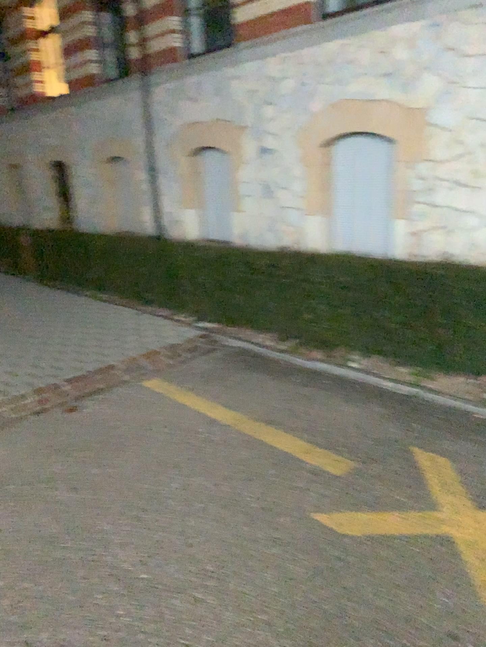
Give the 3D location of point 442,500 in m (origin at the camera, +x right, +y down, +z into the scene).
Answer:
(0.90, 0.82, 2.40)

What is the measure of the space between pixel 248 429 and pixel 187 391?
75 cm

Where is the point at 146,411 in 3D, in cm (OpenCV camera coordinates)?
(-64, 64, 359)

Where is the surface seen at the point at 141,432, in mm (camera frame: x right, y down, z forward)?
(-619, 717, 3316)

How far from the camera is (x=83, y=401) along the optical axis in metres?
3.83

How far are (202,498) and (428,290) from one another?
6.20ft

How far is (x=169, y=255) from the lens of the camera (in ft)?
16.4

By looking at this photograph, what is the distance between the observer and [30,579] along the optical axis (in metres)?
2.13

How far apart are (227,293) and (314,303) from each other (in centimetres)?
87

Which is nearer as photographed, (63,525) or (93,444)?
(63,525)

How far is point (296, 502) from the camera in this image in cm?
245

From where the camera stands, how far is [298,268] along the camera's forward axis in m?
3.94

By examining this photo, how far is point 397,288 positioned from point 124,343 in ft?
8.04

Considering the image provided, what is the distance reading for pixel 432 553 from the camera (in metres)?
2.09

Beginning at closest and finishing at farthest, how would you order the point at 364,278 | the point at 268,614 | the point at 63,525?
the point at 268,614 → the point at 63,525 → the point at 364,278

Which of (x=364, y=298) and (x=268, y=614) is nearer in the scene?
(x=268, y=614)

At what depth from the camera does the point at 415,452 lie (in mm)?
2809

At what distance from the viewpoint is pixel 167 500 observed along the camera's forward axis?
257 centimetres

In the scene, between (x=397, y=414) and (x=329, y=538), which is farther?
(x=397, y=414)

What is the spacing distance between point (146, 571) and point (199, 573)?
0.71 ft

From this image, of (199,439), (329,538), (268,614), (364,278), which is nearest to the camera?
(268,614)

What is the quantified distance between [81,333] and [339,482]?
313 cm

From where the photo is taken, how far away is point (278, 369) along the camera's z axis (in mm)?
4078
